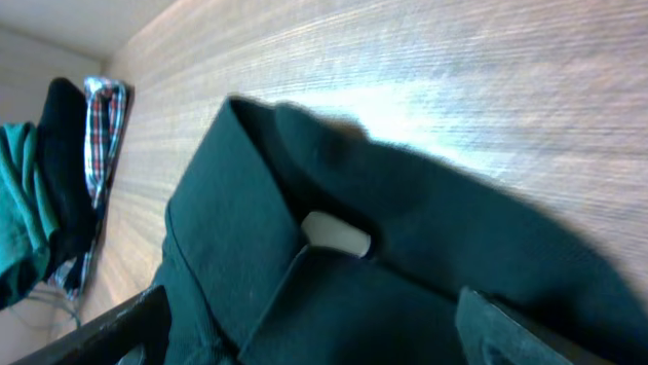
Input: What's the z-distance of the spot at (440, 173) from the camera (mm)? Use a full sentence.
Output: The spot at (440, 173) has a depth from the camera of 118 mm.
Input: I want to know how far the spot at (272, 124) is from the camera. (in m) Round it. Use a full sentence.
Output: The distance from the camera to the spot at (272, 124) is 0.15 m.
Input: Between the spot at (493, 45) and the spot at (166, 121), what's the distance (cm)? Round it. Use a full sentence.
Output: Measured point to point, the spot at (493, 45) and the spot at (166, 121) are 33 cm apart.
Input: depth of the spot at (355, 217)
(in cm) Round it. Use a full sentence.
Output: The spot at (355, 217) is at a depth of 14 cm.
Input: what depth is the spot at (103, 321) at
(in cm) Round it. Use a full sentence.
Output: The spot at (103, 321) has a depth from the camera of 7 cm.
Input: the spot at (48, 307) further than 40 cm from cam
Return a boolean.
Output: True
